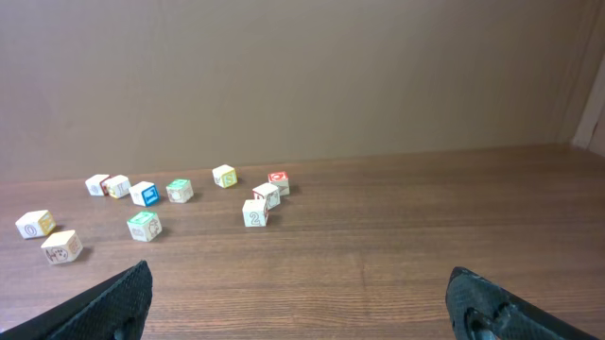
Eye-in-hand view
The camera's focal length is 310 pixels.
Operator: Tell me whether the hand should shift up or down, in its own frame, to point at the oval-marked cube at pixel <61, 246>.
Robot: Down
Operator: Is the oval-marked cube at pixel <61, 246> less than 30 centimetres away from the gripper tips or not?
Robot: No
